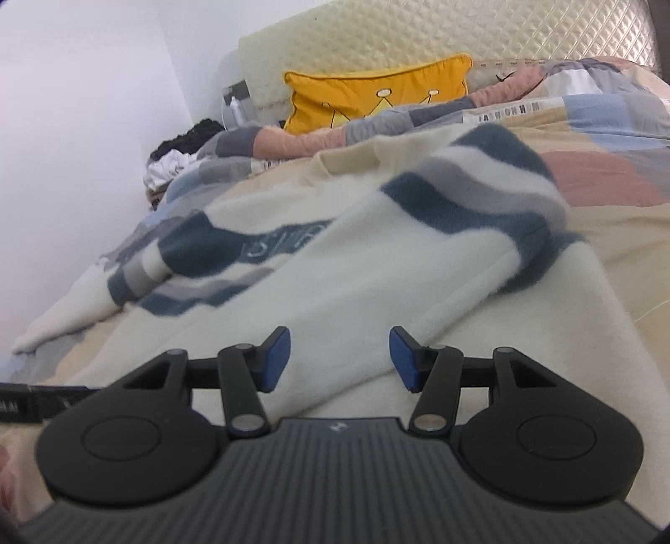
<question>For the log: distance between the point at (498, 51) and the point at (379, 389)? I need it in centimeters.</question>
<answer>114.4 centimeters or so.</answer>
<question>If I'm looking through this camera, how far away is the point at (116, 66)? I need it in centimeters.</question>
<answer>I'd say 93.3 centimeters.</answer>
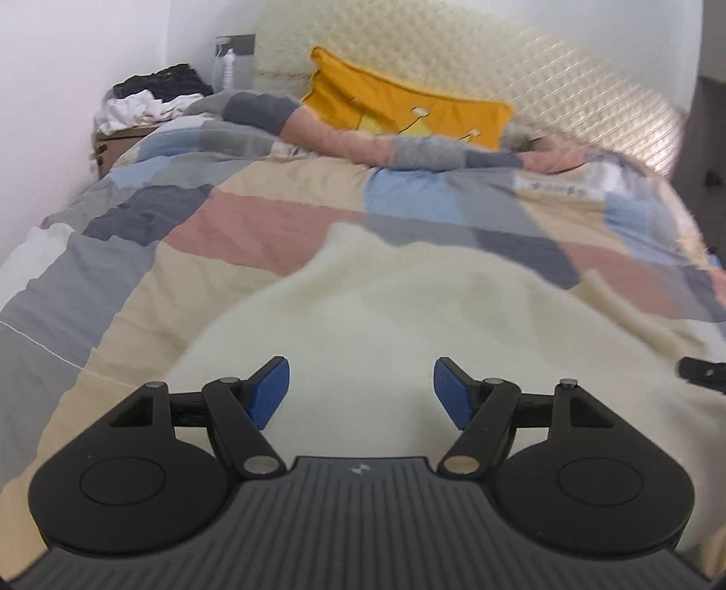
<question>For the log: distance between the point at (340, 121) and the point at (148, 326)? I need it in centimeters.</question>
<answer>77.3 centimeters or so.</answer>
<question>If I'm looking through this camera, how far away is the point at (407, 382)? I need it in centimeters.</question>
<answer>I'd say 22.4 centimeters.</answer>
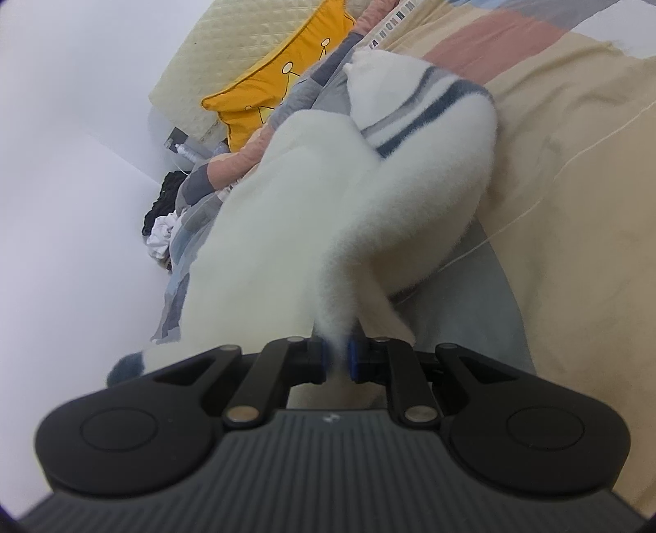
<question>For the log: distance between the point at (520, 270) and the point at (165, 172)? I need it in centimeters.</question>
<answer>181.0 centimeters or so.</answer>
<question>If I'm looking through this camera, how far away is the point at (165, 172)? I need it in centimeters.</question>
<answer>I'd say 152.1 centimeters.</answer>
